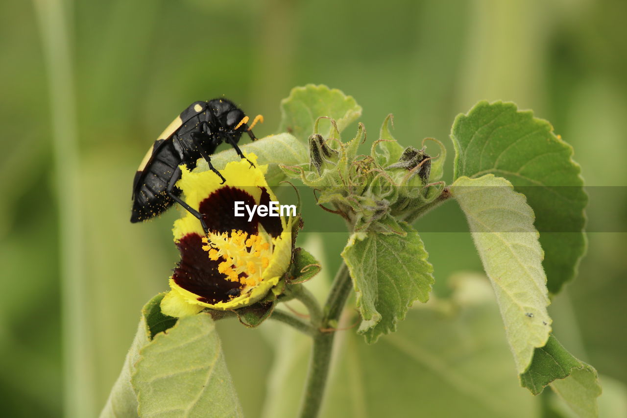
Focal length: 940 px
Input: Please work out how wide the yellow flower is.
Output: 0.7in
Input: How much does the black beetle measure along its longest side?
Output: 1.0in
Input: Tell me the distance from the camera to the green leaf seen at [508, 259].
Output: 5.3in
